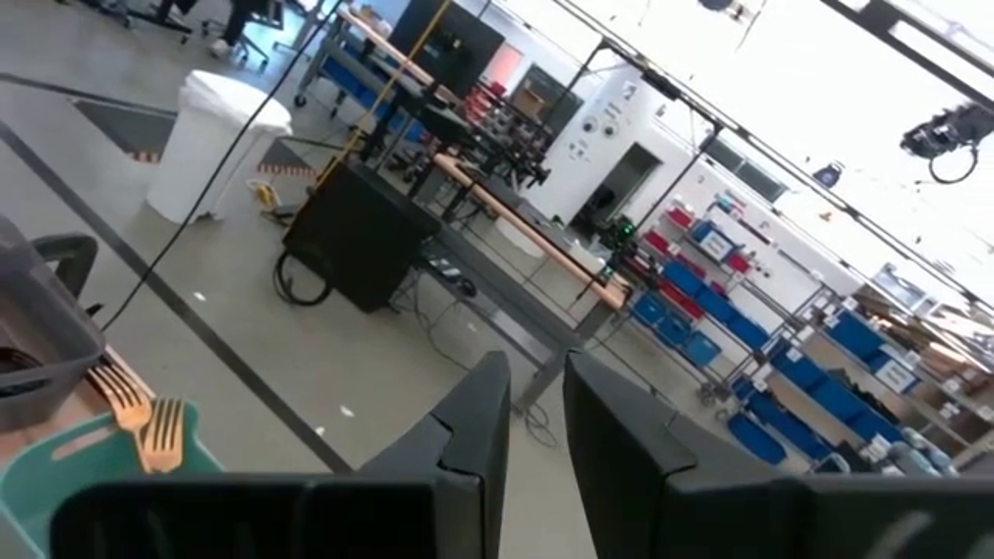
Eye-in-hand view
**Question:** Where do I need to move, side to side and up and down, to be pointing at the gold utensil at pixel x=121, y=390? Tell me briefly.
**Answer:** 300 mm to the left and 159 mm down, roughly.

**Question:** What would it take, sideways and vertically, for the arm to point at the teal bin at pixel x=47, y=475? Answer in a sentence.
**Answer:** Jog 320 mm to the left and 192 mm down.

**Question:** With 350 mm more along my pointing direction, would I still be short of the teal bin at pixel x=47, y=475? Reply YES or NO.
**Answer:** NO

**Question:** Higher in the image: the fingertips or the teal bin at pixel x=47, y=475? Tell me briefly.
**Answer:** In the image, the fingertips appear higher than the teal bin at pixel x=47, y=475.

